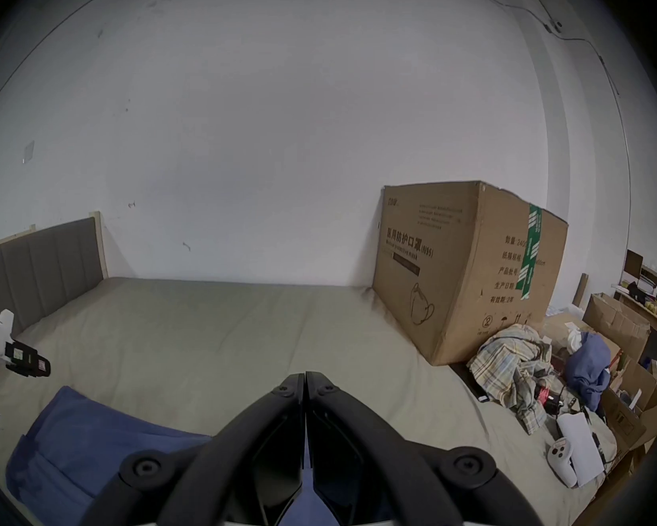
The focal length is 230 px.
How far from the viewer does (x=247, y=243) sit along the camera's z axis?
992 millimetres

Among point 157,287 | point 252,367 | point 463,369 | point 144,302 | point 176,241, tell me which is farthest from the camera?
point 176,241

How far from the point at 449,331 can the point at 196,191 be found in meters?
1.11

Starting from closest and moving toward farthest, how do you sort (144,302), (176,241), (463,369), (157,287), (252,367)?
(252,367), (463,369), (144,302), (157,287), (176,241)

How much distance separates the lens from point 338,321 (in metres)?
0.75

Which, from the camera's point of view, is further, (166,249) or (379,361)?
(166,249)

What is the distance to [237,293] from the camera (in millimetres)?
886

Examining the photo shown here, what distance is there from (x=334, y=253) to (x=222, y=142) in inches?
28.84

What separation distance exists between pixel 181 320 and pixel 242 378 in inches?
13.83

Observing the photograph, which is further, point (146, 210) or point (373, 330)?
point (146, 210)

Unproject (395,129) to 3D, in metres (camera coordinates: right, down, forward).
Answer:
(0.326, -0.637, 0.935)

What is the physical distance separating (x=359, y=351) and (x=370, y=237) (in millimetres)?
608

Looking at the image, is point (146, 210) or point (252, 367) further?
point (146, 210)

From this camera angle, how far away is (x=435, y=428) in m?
0.34

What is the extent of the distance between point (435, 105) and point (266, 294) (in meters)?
1.25

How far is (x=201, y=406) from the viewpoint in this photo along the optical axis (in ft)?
1.11

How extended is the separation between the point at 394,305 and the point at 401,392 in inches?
16.98

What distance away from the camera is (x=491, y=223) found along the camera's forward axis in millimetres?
452

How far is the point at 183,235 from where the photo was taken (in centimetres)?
93.1

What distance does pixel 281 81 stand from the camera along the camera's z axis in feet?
2.65

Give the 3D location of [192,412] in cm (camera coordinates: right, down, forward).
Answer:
(-26.0, 28.8, 31.9)

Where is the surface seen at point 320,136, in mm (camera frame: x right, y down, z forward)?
(-24, -565, 909)

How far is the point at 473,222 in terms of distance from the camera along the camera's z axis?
0.46 meters
